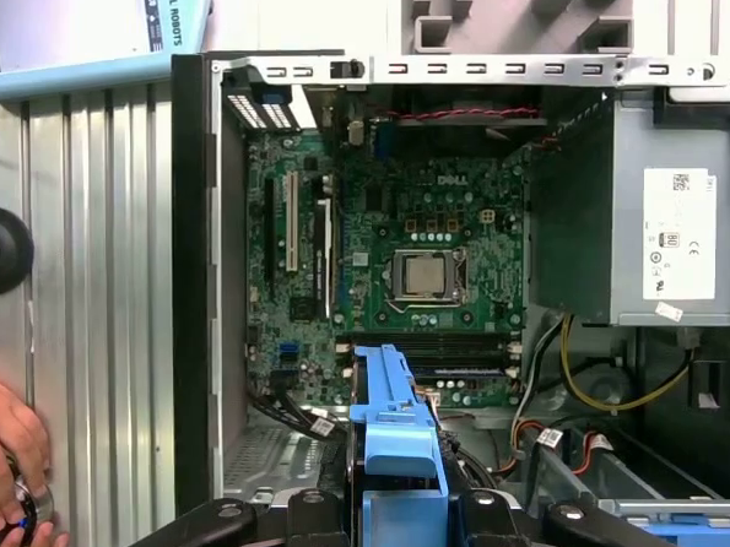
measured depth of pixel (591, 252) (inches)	12.5
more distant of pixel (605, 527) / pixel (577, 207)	pixel (577, 207)
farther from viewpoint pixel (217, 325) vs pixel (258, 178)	pixel (258, 178)
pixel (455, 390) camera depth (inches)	16.9
